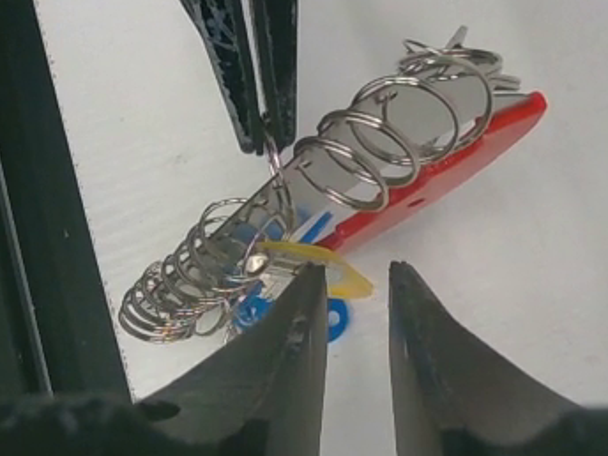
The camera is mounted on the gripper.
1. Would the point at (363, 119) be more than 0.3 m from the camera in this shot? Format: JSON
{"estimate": false}
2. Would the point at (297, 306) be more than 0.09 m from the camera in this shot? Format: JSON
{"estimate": true}
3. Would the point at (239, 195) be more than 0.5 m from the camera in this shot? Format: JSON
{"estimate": false}
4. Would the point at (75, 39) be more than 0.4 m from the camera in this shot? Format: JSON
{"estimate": false}
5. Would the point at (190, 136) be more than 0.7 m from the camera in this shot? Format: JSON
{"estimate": false}
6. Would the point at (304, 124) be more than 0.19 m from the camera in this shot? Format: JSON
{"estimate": true}
